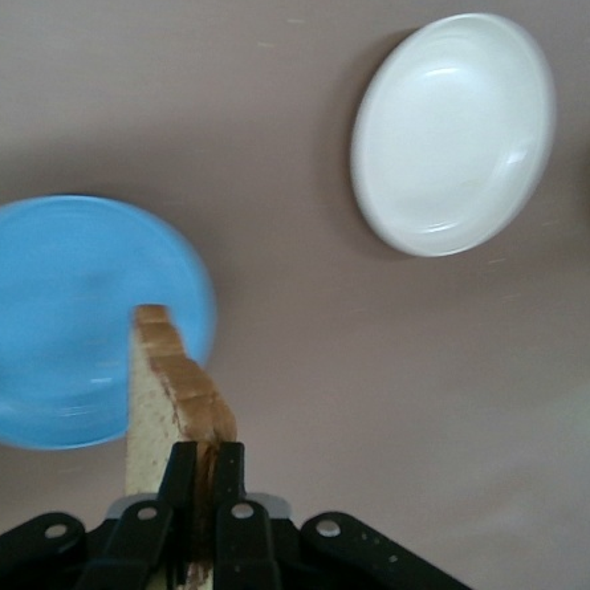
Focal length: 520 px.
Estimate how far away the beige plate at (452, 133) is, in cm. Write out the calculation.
True size: about 21.0 cm
Edges: (395, 249), (509, 20)
Size in pixels = sqrt((509 - 395)^2 + (249 - 20)^2) = 256 px
Depth = focal length * true size / size in pixels = 520 * 21.0 / 256 = 42.7 cm
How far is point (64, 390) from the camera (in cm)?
40.7
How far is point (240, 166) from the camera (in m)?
0.404
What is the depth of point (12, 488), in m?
0.426
